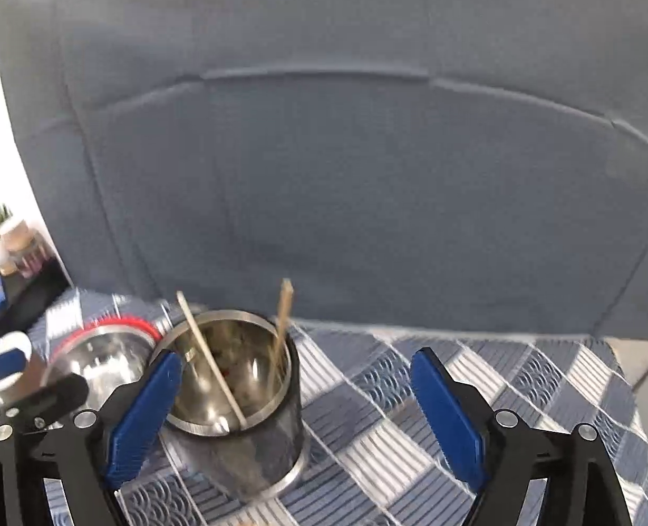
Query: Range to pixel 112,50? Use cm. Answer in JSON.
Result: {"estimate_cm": 23.5}
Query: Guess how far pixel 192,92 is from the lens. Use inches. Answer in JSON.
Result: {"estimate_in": 10.4}
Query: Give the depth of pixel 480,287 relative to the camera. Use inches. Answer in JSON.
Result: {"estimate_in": 14.3}
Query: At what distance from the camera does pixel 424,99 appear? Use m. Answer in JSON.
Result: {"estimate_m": 0.248}
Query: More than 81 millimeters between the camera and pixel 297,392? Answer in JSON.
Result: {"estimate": true}
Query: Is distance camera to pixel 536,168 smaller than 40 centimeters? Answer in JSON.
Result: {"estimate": true}
